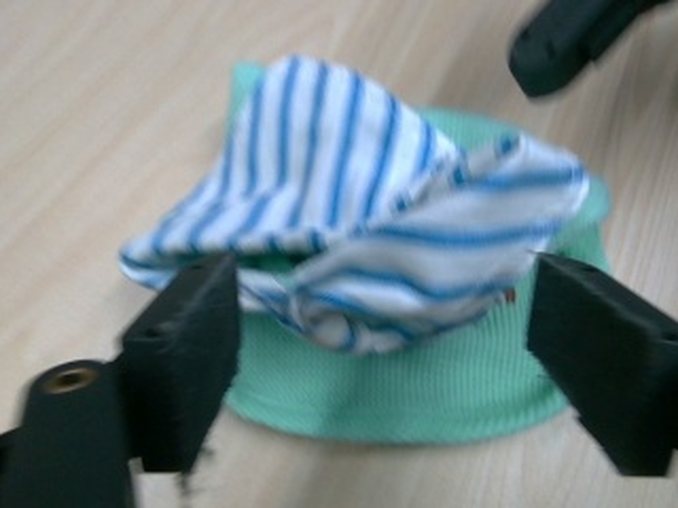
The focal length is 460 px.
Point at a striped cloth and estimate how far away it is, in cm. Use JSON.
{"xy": [416, 223], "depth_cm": 12.3}
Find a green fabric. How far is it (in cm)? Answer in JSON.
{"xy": [462, 388], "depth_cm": 16.7}
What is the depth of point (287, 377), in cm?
16.7
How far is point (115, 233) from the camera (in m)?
0.191
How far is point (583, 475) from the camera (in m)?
0.158
